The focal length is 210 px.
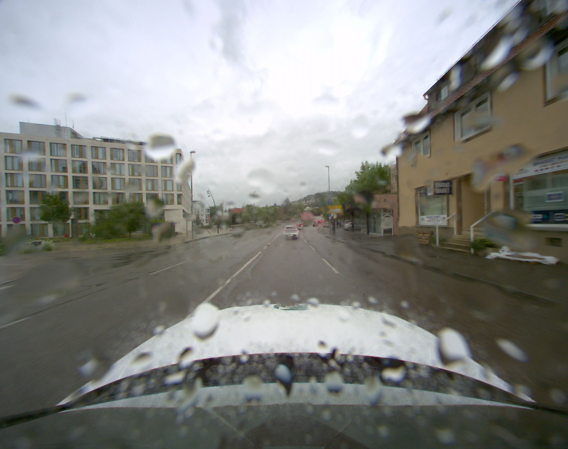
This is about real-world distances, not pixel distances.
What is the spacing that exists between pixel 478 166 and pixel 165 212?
186 ft

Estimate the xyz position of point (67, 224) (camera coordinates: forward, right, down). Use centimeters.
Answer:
(4428, -4594, 21)

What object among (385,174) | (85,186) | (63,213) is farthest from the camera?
(85,186)

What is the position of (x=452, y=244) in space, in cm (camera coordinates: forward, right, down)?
(971, 751, 96)

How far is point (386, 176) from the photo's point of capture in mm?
32968

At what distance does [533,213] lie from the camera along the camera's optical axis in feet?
23.6

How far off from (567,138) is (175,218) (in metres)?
57.8

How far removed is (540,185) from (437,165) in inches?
185

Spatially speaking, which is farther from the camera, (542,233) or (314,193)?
(314,193)

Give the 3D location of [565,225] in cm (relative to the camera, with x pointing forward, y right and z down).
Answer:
(636, 830, 8)

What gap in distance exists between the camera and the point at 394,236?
71.5 feet

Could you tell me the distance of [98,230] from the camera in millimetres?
31632

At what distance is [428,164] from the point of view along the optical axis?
40.9ft

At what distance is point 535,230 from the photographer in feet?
23.3

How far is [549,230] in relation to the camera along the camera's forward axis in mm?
6690

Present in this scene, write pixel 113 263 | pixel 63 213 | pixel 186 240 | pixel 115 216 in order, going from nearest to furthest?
pixel 113 263, pixel 186 240, pixel 115 216, pixel 63 213

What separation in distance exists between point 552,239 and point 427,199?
22.6 ft

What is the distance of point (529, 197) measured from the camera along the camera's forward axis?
7.67m

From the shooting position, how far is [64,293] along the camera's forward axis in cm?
552

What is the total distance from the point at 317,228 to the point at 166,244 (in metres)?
20.1

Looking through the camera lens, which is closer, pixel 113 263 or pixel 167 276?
pixel 167 276

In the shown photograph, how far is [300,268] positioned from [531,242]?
790 cm

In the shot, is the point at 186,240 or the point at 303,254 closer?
the point at 303,254
